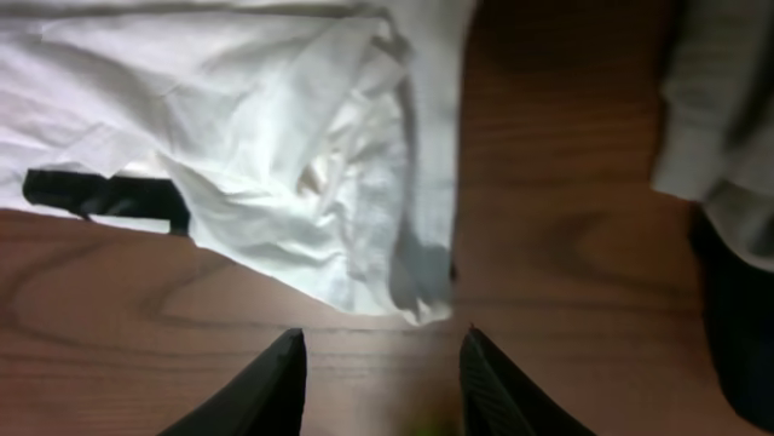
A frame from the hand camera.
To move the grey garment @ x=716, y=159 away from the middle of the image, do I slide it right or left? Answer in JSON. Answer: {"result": "right"}
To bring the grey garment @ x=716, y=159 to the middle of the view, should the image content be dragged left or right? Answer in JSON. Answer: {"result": "left"}
